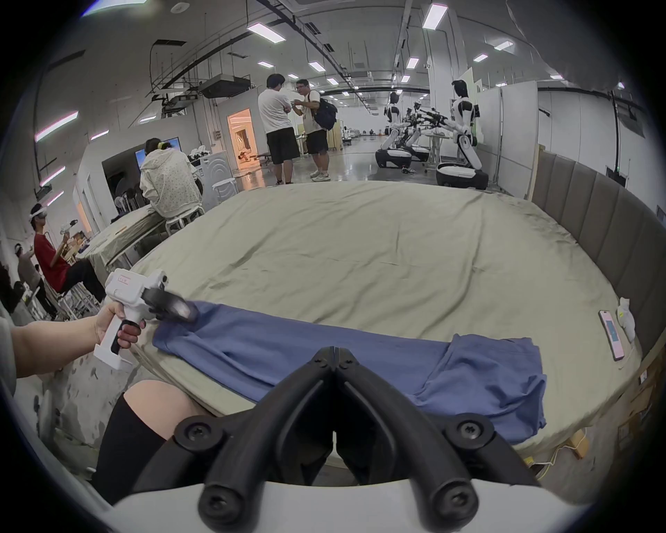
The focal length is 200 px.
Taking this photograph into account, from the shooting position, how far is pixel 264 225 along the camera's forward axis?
0.687 metres

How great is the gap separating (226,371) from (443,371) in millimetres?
318

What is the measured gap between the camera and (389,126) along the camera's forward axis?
10.283 feet

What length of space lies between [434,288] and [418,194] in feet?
2.070

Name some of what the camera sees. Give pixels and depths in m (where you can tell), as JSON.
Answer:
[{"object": "pink phone", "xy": [611, 338]}, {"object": "shirt", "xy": [305, 341], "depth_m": 0.294}, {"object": "padded headboard", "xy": [593, 216]}]

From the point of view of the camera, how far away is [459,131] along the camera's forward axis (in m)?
1.680

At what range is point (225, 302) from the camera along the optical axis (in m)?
0.385

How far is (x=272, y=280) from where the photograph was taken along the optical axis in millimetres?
431

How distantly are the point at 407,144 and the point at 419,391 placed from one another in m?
5.461

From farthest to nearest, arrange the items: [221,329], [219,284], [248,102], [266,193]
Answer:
1. [248,102]
2. [266,193]
3. [219,284]
4. [221,329]

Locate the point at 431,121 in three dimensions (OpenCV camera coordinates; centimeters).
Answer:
(135.8, -198.6, 201.4)

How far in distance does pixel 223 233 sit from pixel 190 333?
19.40 inches

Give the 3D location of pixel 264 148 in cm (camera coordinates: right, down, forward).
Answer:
(-255.8, -441.0, 627.1)

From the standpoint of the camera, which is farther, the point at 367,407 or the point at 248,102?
the point at 248,102

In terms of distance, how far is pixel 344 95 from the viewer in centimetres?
565.7

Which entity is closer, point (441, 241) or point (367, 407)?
point (367, 407)

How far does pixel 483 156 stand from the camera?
261.3 cm

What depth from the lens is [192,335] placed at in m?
0.296
